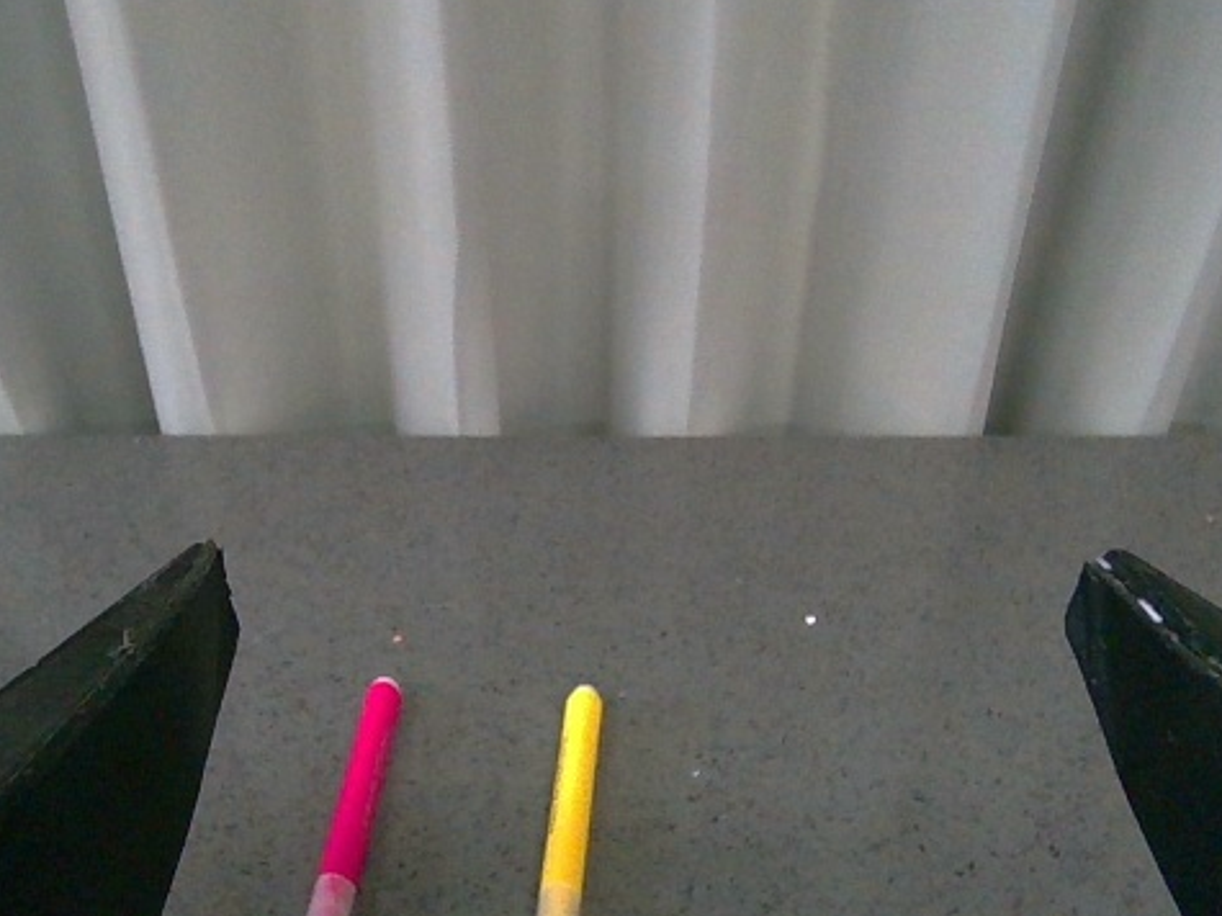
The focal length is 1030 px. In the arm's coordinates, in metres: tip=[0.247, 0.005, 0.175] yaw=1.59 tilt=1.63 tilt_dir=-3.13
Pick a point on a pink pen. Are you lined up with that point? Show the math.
Pink pen: pixel (351, 814)
Spot straight below the gripper: below the picture
Error right in the picture ~ -0.093 m
Error up in the picture ~ 0.192 m
Picture right, in the arm's axes = (cos(yaw), sin(yaw)) = (cos(1.59), sin(1.59)) = (-0.019, 1.000)
Picture up, in the arm's axes = (-sin(yaw), cos(yaw)) = (-1.000, -0.019)
Move = error right * picture right + error up * picture up = -0.093 * (-0.019, 1.000) + 0.192 * (-1.000, -0.019) = (-0.190, -0.097) m
Goal = tip + move = (0.247, 0.005) + (-0.190, -0.097) = (0.057, -0.092) m
Distance to move = sqrt((-0.190)**2 + (-0.097)**2) = 0.213 m
Lined up (within 0.02 m)? 0.213 >= 0.02, so no
